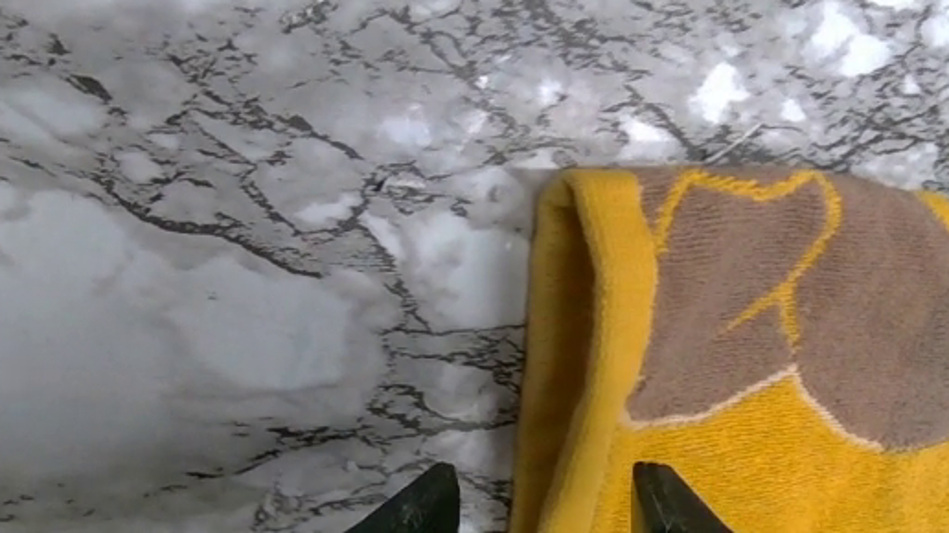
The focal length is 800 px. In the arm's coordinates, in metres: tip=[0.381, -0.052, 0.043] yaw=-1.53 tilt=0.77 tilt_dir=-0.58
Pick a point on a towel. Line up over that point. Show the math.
Towel: pixel (935, 379)
Spot straight below the gripper: (478, 432)
Error right in the picture ≈ 0.144 m
Error up in the picture ≈ -0.006 m (measured in the arm's xy plane; from this camera angle, the point appears above the landing spot)
Picture right, in the arm's axes = (cos(yaw), sin(yaw)) = (cos(-1.53), sin(-1.53)) = (0.041, -0.999)
Picture up, in the arm's axes = (-sin(yaw), cos(yaw)) = (0.999, 0.041)
Move = error right × picture right + error up × picture up = 0.144 × (0.041, -0.999) + (-0.006) × (0.999, 0.041) = (0.000, -0.144) m
New position = tip + move = (0.381, -0.052) + (0.000, -0.144) = (0.381, -0.196) m
Distance to move = √(0.000² + (-0.144)²) = 0.144 m
Lined up before moving (within 0.02 m)? 0.144 ≥ 0.02, so no
